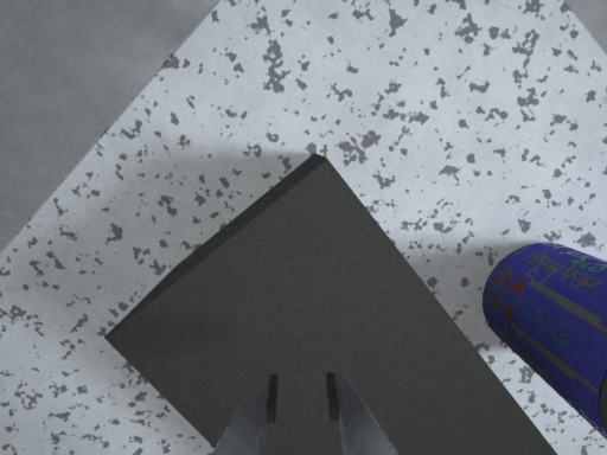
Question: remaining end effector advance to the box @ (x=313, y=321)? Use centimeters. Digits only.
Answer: 3.7

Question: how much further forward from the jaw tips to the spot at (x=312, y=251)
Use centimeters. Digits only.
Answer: 3.8

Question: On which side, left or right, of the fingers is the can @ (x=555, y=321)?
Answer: right

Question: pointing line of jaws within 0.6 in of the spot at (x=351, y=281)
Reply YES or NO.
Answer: NO

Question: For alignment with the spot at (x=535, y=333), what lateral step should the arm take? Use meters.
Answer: right 0.121

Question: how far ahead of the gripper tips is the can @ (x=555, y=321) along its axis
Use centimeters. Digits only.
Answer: 6.5

